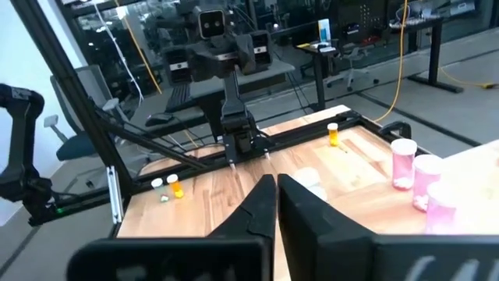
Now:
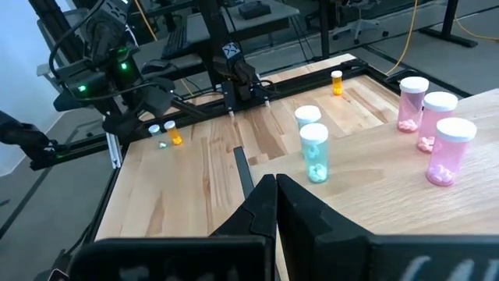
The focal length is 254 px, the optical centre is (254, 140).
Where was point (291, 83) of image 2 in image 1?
[290, 134]
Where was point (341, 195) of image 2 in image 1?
hidden
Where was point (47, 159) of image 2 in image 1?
[46, 214]
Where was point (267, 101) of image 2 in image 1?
[266, 153]
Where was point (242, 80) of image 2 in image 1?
[243, 132]
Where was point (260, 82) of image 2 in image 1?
[260, 134]
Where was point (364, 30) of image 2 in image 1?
[356, 78]
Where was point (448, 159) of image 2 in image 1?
[443, 219]
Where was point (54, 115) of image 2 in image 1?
[56, 164]
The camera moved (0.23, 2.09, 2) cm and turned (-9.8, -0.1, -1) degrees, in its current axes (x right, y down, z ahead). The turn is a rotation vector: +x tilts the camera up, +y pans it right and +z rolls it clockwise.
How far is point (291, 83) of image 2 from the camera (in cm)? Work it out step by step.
Match in image 1: (290, 134)
Lens distortion: small
With the camera's turn undone = (290, 134) rotated by (9.8, 0.1, 1) degrees = (292, 91)
Shift in y = 91 − 83 = 8 px, too small to triangulate
Estimated depth ≈ 77.7 cm
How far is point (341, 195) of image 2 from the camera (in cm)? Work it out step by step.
Match in image 1: hidden, so can't triangulate
Estimated depth ≈ 25.1 cm
